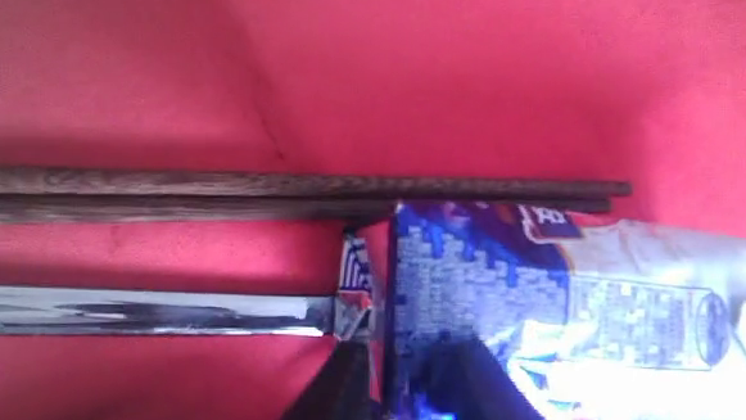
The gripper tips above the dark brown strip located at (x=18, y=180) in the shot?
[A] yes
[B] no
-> B
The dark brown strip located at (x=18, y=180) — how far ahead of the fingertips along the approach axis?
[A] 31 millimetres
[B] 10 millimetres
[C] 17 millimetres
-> A
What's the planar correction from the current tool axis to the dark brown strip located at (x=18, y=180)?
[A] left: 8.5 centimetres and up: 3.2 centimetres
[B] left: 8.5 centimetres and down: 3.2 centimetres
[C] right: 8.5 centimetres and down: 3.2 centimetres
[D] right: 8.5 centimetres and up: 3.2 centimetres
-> A
